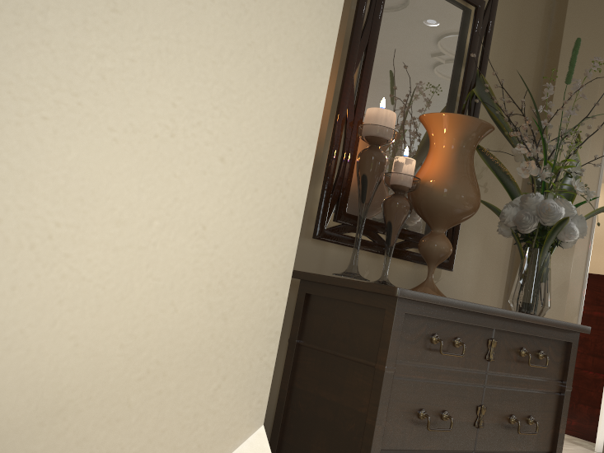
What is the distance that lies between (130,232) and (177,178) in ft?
0.15

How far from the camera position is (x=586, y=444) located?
538cm

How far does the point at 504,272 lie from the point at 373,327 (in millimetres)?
1057

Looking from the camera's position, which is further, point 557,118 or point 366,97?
point 557,118

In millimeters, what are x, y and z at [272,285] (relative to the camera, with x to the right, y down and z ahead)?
(-20, 40, 500)

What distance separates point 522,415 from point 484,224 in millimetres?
761

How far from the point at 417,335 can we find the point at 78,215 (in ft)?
4.72

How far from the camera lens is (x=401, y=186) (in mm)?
2009

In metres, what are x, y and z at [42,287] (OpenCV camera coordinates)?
(-0.14, 0.03, 0.41)

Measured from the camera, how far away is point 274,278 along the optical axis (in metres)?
0.50

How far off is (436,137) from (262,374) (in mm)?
1728

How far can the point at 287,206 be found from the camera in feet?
1.65

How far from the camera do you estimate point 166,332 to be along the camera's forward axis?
0.45 m

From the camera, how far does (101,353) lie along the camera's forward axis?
430 millimetres

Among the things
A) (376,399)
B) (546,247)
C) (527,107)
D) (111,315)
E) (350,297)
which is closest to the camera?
(111,315)

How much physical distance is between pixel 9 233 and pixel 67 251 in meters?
0.03

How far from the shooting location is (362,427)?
1.73 metres

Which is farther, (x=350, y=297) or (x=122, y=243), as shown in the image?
(x=350, y=297)

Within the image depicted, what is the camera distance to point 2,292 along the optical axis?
15.6 inches

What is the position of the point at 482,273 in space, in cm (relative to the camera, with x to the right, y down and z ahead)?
(64, 17, 258)

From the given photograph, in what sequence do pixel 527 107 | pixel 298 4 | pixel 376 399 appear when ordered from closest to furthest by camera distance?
pixel 298 4 < pixel 376 399 < pixel 527 107

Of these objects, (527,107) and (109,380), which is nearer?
(109,380)

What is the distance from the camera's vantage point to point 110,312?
43 cm
